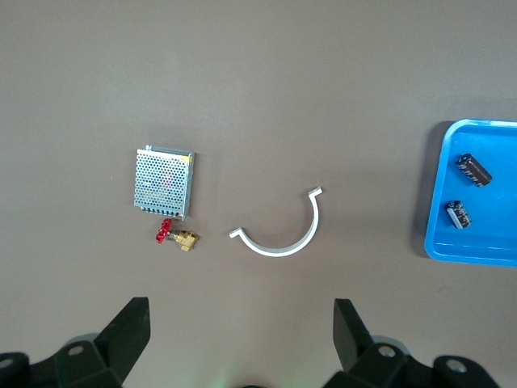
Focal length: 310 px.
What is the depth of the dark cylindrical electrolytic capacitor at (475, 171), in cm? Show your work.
Actual size ≈ 6.7 cm
Edge pixels: (460, 156), (487, 183)
Apparent size = √((487 − 460)² + (183 − 156)²) = 38 px
Distance from the camera = focal length × actual size / apparent size = 310 × 6.7 / 38 = 54.7 cm
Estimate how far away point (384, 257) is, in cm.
62.8
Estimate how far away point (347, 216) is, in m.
0.615
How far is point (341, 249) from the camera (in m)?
0.630
